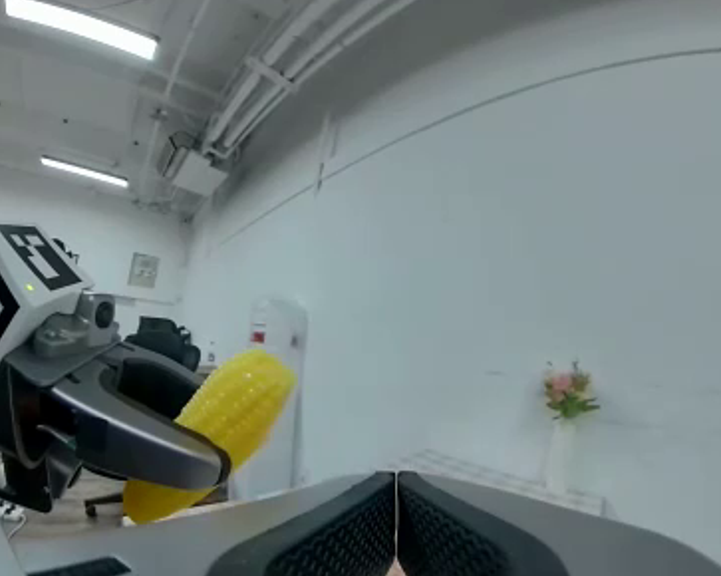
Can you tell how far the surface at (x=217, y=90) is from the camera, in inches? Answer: 91 inches.
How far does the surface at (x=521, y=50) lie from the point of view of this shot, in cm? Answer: 96 centimeters.
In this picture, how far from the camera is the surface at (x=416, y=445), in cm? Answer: 96 centimeters.
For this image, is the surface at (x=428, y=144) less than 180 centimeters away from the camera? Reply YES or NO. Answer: YES.
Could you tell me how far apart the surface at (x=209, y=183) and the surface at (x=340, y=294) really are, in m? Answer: 2.46 meters.
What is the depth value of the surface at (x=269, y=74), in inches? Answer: 63 inches.
